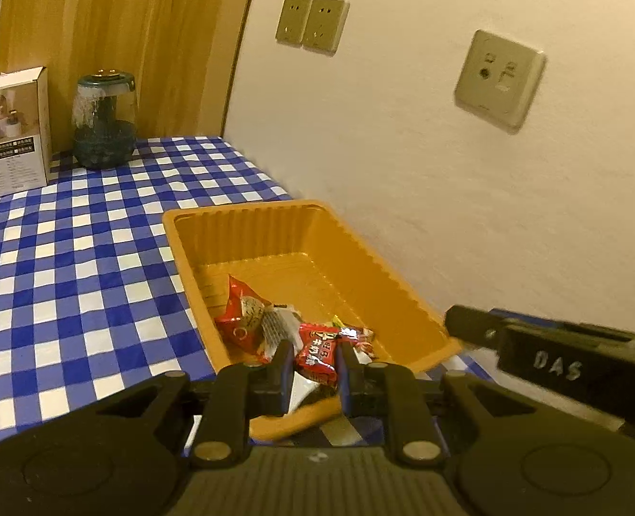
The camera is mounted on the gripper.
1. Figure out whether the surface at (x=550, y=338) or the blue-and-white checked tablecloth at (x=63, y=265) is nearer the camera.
The surface at (x=550, y=338)
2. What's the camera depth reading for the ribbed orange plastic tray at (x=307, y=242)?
About 46.5cm
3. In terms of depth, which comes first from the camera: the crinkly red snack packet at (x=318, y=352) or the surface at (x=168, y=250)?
The crinkly red snack packet at (x=318, y=352)
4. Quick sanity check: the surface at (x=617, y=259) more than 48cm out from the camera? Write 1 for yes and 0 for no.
0
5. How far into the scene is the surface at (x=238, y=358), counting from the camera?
About 31.2cm
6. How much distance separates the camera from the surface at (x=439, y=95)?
About 35.4cm
